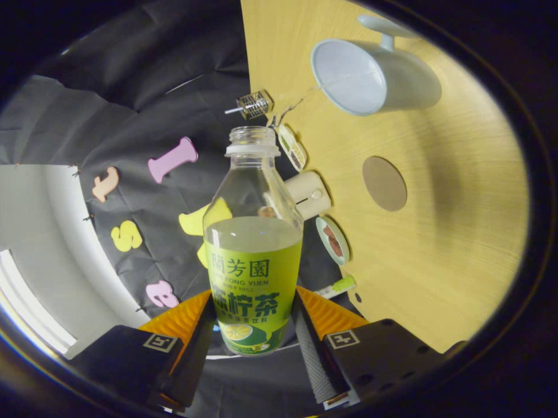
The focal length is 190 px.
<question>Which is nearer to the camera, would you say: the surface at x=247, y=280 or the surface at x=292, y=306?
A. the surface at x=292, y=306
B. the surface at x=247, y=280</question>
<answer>B. the surface at x=247, y=280</answer>
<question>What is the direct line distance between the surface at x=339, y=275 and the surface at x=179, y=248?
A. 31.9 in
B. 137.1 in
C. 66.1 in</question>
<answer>A. 31.9 in</answer>
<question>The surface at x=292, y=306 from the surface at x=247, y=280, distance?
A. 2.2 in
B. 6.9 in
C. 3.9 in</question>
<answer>A. 2.2 in</answer>
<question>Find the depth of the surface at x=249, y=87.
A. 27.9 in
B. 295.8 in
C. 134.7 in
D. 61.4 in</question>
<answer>A. 27.9 in</answer>
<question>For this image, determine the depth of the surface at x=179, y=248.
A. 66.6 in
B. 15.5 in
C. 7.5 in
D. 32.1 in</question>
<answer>D. 32.1 in</answer>
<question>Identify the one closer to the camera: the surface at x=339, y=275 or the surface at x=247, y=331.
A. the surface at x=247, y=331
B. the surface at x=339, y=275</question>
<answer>A. the surface at x=247, y=331</answer>
